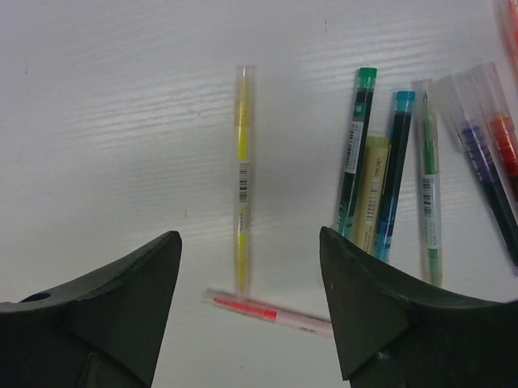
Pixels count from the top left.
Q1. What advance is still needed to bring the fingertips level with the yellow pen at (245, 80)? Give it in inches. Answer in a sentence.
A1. In the gripper's forward direction, the gap from the tips to the yellow pen at (245, 80) measures 3.4 in.

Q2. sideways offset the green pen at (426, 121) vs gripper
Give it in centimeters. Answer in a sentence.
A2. Taken left-right from the claw, the green pen at (426, 121) is located 9.9 cm right.

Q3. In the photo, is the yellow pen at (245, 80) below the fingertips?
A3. No.

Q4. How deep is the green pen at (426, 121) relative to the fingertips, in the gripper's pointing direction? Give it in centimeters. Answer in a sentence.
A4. The forward offset of the green pen at (426, 121) from the gripper's fingertips along the gripper's pointing direction is 6.6 cm.

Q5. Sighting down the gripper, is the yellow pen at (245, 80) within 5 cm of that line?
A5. yes

